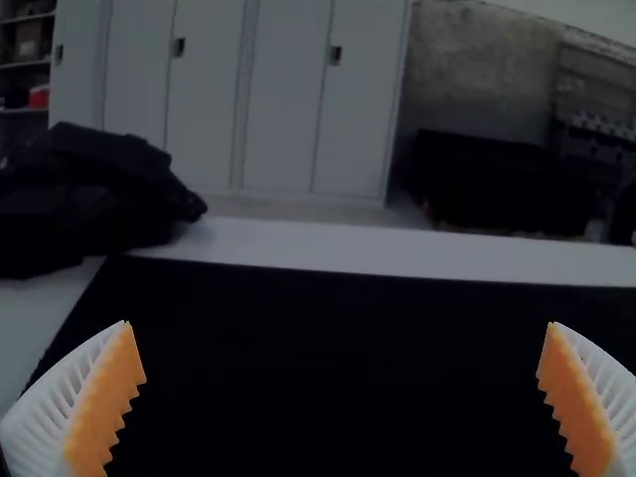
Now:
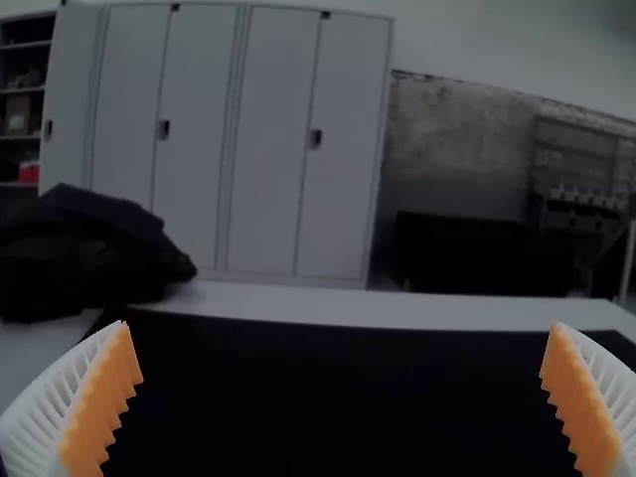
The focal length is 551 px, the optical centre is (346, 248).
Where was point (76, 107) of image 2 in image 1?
[88, 30]
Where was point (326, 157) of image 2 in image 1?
[346, 73]
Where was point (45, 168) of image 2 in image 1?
[54, 94]
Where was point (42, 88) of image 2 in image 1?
[53, 14]
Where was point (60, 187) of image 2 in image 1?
[60, 126]
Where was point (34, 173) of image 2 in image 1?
[45, 97]
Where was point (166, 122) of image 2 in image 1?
[181, 40]
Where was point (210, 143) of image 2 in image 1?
[226, 60]
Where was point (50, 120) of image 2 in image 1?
[60, 45]
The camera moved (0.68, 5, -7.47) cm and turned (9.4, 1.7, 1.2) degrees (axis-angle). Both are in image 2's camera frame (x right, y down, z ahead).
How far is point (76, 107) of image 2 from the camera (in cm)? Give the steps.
Same point in image 1: (88, 30)
Lens distortion: too large to triangulate
Depth ~ 308.7 cm
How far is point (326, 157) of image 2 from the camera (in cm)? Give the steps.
Same point in image 1: (346, 73)
Lens distortion: too large to triangulate
Depth ~ 350.0 cm
